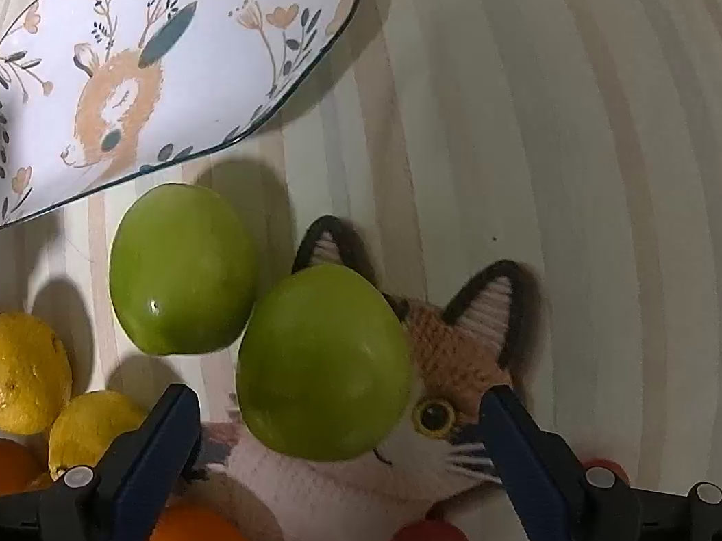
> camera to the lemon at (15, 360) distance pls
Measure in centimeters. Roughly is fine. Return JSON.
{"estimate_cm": 15}
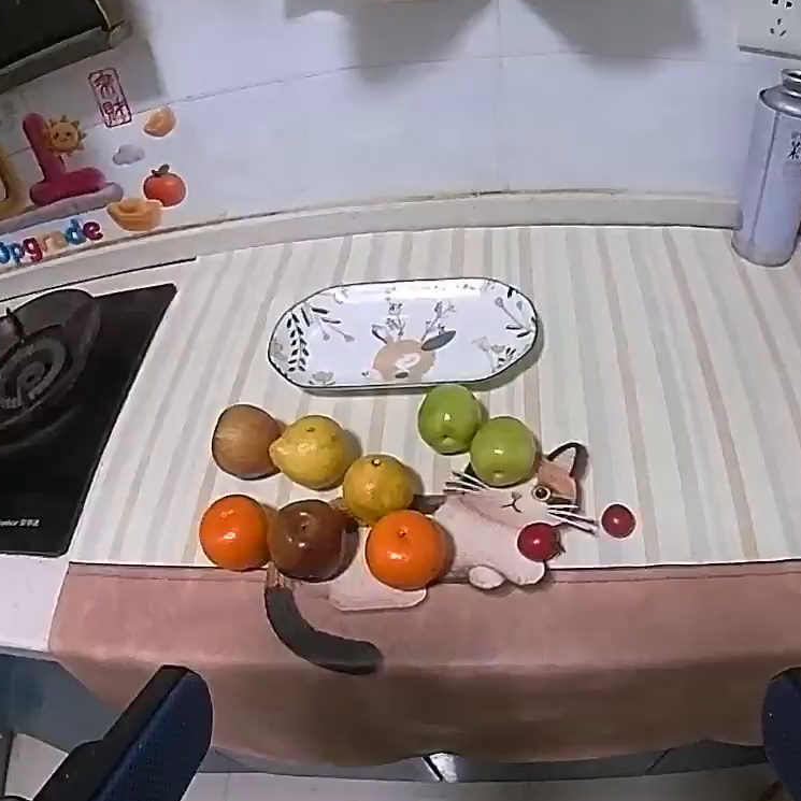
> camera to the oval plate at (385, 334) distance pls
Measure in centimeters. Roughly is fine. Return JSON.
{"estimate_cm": 70}
